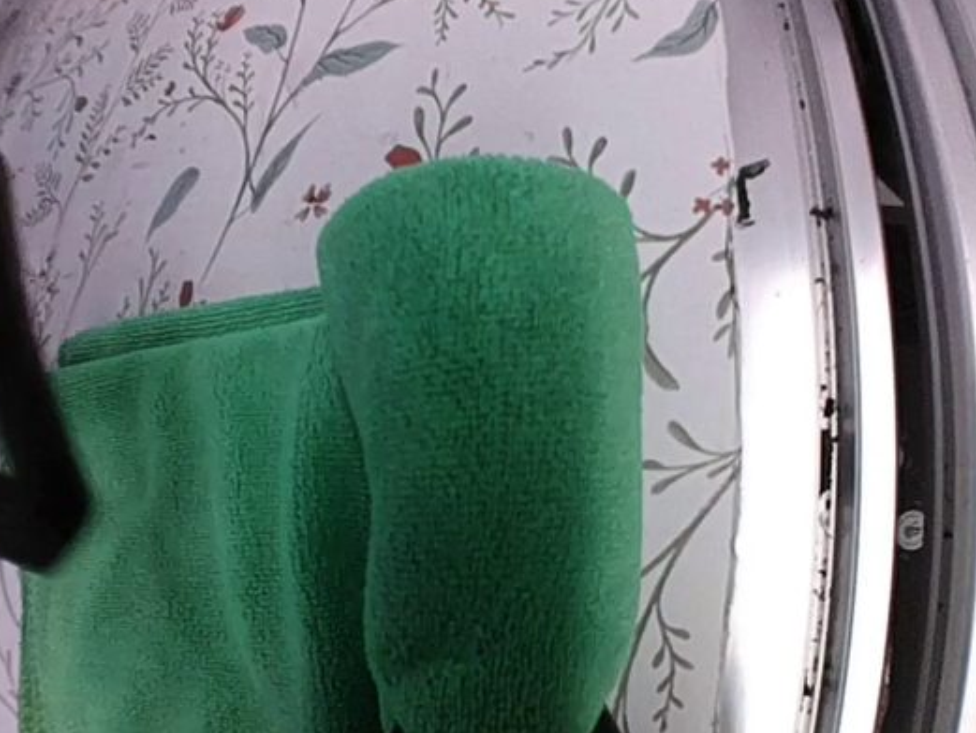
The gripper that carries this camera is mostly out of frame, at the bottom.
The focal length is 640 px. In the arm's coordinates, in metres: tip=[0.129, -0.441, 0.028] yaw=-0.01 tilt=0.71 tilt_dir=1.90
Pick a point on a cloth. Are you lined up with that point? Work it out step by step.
Cloth: at (461, 388)
Where the gripper would land, going straight down: (505, 721)
Offset right in the image ~ 0.003 m
Offset up in the image ~ 0.048 m
Image right, in the arm's axes = (cos(yaw), sin(yaw)) = (cos(-0.01), sin(-0.01)) = (1.000, -0.010)
Image up, in the arm's axes = (-sin(yaw), cos(yaw)) = (0.010, 1.000)
Move = offset right * image right + offset up * image up = 0.003 * (1.000, -0.010) + 0.048 * (0.010, 1.000) = (0.003, 0.048) m
Goal = tip + move = (0.129, -0.441) + (0.003, 0.048) = (0.132, -0.393) m
Distance to move = sqrt(0.003**2 + 0.048**2) = 0.048 m
Lined up (within 0.02 m)? 0.048 >= 0.02, so no
